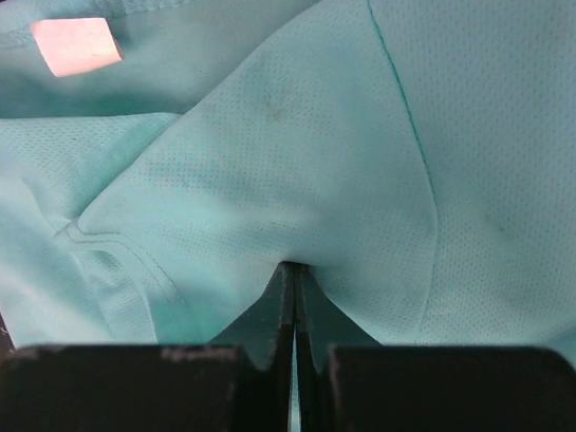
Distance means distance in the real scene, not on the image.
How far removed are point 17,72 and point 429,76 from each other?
0.479ft

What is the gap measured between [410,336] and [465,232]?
0.039m

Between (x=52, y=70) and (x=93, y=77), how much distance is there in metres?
0.013

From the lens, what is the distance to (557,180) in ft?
0.346

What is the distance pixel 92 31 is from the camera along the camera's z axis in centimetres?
13.1

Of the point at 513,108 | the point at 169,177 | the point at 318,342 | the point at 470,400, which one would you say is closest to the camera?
the point at 470,400

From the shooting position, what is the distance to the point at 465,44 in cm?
10.2

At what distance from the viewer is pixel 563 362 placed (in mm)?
33

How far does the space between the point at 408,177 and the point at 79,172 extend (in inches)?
4.41

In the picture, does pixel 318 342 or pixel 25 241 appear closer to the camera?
pixel 318 342

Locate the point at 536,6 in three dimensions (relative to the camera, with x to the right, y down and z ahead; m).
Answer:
(0.059, -0.049, 0.095)

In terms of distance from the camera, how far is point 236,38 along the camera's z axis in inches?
4.95

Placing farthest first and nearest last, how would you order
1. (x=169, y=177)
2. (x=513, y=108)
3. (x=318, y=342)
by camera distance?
(x=169, y=177)
(x=513, y=108)
(x=318, y=342)

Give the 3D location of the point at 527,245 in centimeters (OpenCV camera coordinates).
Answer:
(6.7, 0.8, 11.4)

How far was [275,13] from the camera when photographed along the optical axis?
4.69 inches

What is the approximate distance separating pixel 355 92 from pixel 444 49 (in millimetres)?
25

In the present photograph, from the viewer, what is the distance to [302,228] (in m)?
0.129

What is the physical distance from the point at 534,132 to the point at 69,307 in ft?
0.599

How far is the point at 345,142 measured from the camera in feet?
0.386

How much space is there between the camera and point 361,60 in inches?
4.32

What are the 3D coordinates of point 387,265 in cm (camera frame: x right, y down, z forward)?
(3.1, 1.5, 12.8)

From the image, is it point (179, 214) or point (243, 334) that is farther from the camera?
point (179, 214)
